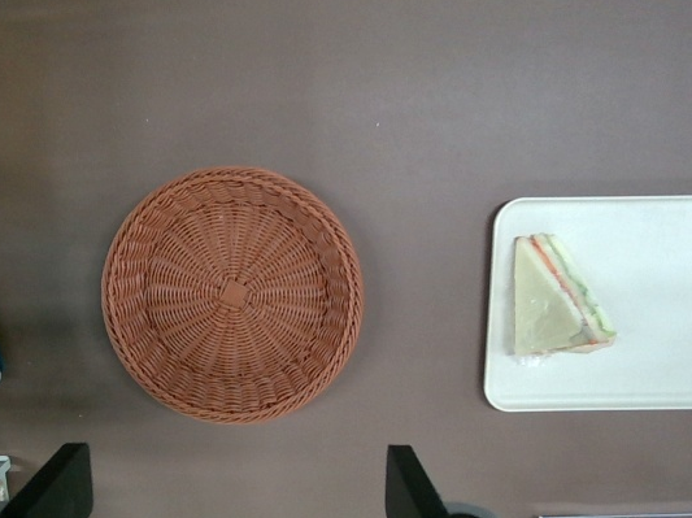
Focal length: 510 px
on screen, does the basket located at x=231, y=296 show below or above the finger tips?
The basket located at x=231, y=296 appears above the finger tips in the shot.
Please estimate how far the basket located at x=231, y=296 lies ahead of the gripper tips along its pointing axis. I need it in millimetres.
I'd say 444 millimetres.
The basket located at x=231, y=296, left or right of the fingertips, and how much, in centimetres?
Something like 4.3 centimetres left.
